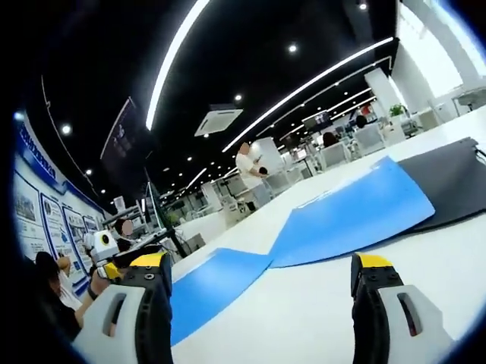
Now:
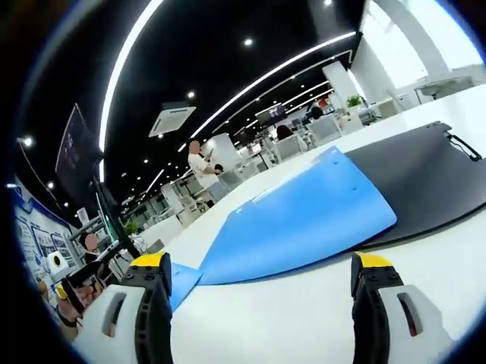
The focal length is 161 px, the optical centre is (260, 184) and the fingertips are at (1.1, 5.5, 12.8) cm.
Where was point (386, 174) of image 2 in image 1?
[430, 180]
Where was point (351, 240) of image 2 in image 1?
[402, 226]
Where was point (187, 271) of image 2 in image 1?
[255, 256]
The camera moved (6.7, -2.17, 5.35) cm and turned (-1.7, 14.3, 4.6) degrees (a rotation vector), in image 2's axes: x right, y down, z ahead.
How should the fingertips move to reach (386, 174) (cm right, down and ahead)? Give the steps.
Match in image 1: (430, 180)
Lens distortion: too large to triangulate
Depth by eye ~ 18.9 cm
Right of the camera ~ 19.2 cm
Down from the camera ~ -1.5 cm
Offset = (right, down, depth) - fingertips = (19.2, -1.5, 18.9) - (1.1, 5.5, 12.8) = (18.1, -7.0, 6.1) cm
Between the fingers? no
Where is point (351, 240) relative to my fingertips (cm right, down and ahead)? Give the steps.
Match in image 1: (402, 226)
Lens distortion: significant, but it mostly cancels in the depth
Without the rotation = (402, 226) rotated by (1.7, -14.3, -4.6) degrees = (344, 207)
Parallax in y = 207 - 240 = -33 px
Pixels from centre = 207 - 184 = 23 px
Depth = (focal length * move down - pixels from centre * move ahead) / parallax = (161 * (-2.17) - 23 * 5.35) / (-33) = (-349.37 - 123.05) / (-33) = -472.42 / (-33) = 14.3 cm
Right of the camera ~ 9.7 cm
Down from the camera ~ 6.0 cm
Offset = (right, down, depth) - fingertips = (9.7, 6.0, 14.3) - (1.1, 5.5, 12.8) = (8.6, 0.5, 1.5) cm
Between the fingers? no
